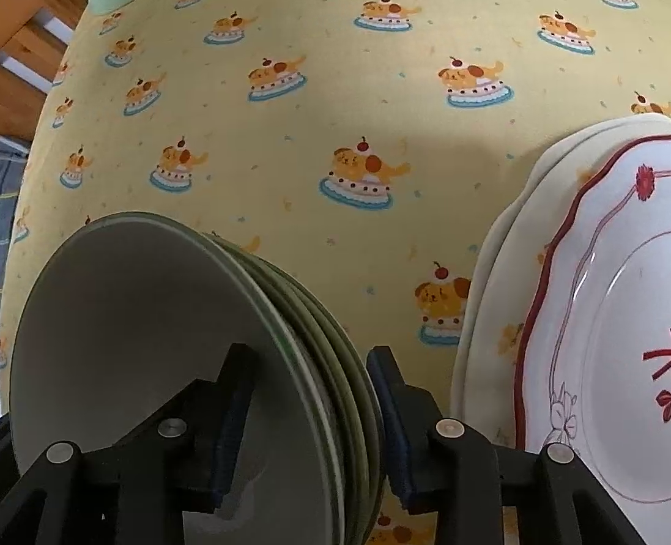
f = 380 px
Report the depth value at the point at 198,458. A rough figure will do.
Answer: 7 cm
Taking depth into account, what's the distance between the point at 419,96 and the point at 198,458? A rough figure will do.
Answer: 19 cm
Does the point at 376,137 sit beyond the 30 cm mark from the camera? Write 1 for yes and 0 for no.
Answer: 0
